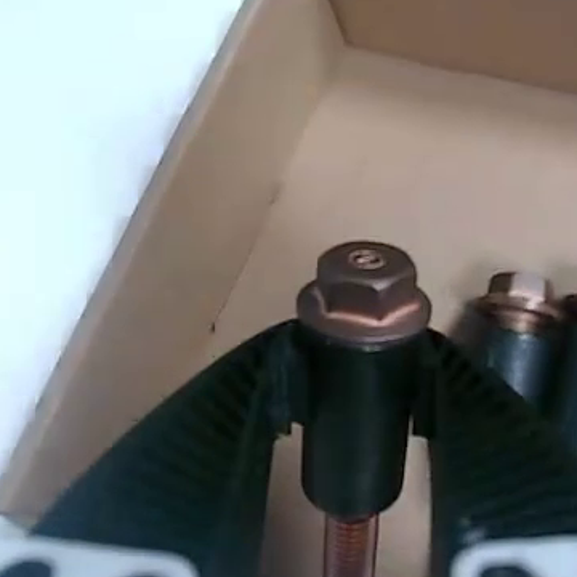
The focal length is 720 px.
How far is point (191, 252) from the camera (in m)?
0.194
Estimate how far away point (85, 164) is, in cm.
23.6
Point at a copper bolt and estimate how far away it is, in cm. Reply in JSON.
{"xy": [348, 542], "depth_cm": 14.1}
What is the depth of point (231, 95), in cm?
19.3
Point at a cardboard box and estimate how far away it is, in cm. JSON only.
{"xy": [467, 101], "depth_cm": 22.9}
